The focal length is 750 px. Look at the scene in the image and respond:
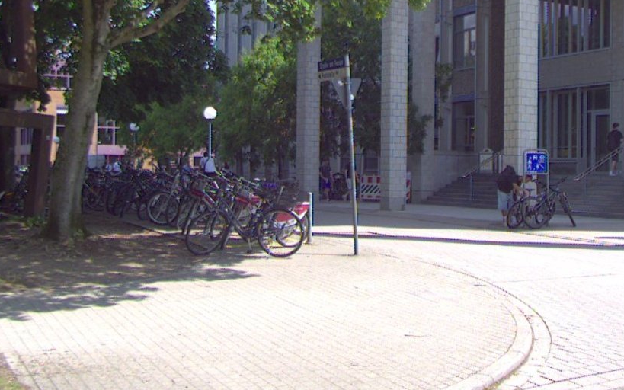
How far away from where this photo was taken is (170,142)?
51.2 metres

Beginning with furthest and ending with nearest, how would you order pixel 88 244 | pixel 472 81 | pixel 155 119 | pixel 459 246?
pixel 155 119
pixel 472 81
pixel 459 246
pixel 88 244

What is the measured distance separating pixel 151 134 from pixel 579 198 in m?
33.5

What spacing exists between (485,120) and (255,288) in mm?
28831

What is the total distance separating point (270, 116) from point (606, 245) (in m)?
25.3

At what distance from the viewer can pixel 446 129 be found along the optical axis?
3809 cm

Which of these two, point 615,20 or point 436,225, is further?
point 615,20

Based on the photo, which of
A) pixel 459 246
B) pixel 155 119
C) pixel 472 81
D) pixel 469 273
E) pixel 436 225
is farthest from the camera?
pixel 155 119

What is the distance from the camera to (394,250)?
1172 cm

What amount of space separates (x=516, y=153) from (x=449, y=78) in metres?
20.3

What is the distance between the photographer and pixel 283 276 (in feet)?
30.6

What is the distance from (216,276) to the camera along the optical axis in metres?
9.17

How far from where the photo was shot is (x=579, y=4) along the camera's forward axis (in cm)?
3013

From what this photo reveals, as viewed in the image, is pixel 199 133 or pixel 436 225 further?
pixel 199 133

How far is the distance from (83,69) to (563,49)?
80.5 ft

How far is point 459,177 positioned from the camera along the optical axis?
30.6 metres

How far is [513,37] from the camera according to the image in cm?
1821

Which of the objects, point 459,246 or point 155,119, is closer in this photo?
point 459,246

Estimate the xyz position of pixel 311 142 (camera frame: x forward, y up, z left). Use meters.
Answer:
(27.81, 1.89, 0.01)

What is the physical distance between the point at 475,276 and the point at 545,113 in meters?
23.6

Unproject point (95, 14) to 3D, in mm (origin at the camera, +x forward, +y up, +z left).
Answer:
(10412, 2424, 3009)

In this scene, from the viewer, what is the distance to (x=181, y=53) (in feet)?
63.4

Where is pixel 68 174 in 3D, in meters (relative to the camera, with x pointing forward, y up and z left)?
(10.80, 0.30, 3.46)
